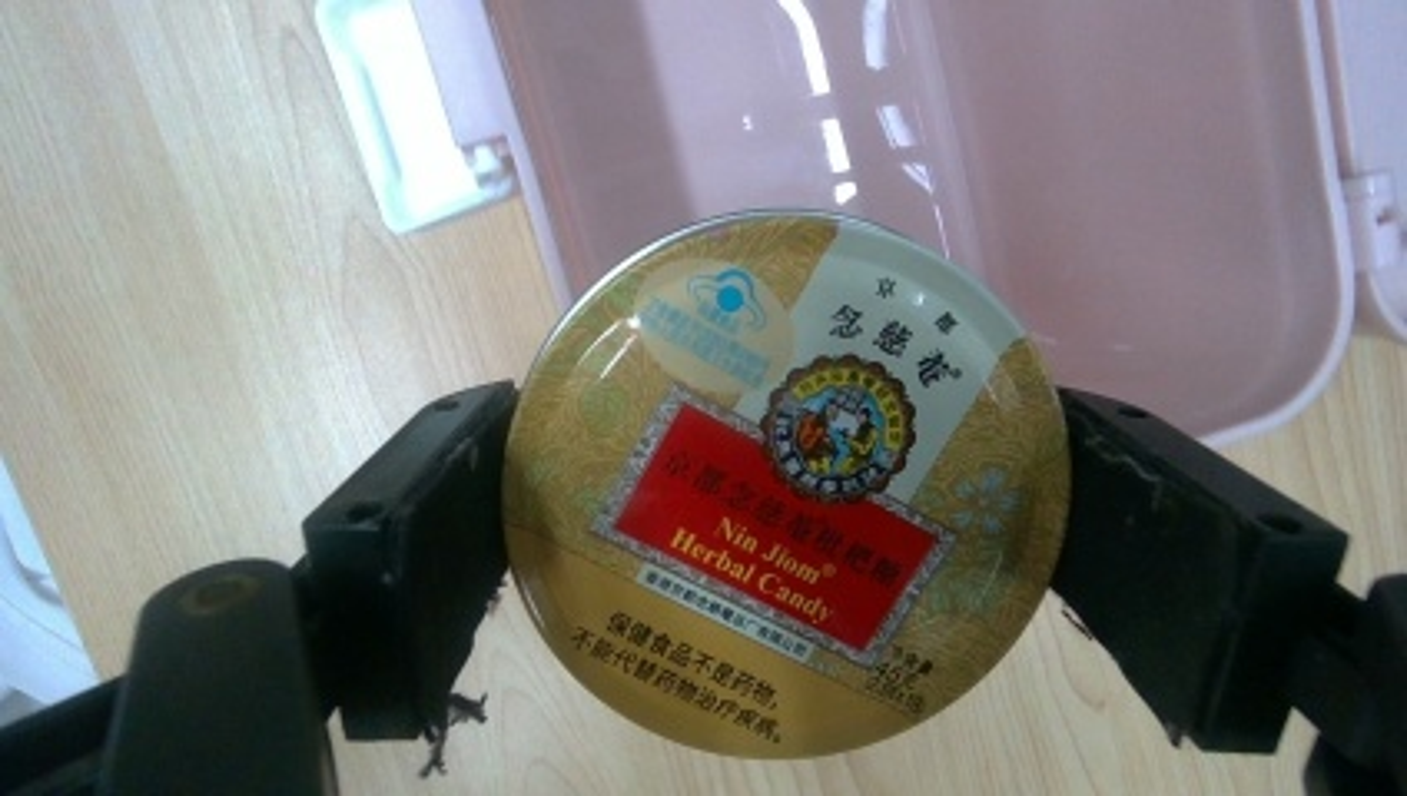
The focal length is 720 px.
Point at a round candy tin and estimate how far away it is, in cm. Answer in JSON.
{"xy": [788, 472], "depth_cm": 8.2}
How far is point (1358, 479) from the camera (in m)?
0.31
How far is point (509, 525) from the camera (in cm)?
8.5
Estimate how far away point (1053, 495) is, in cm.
8.4
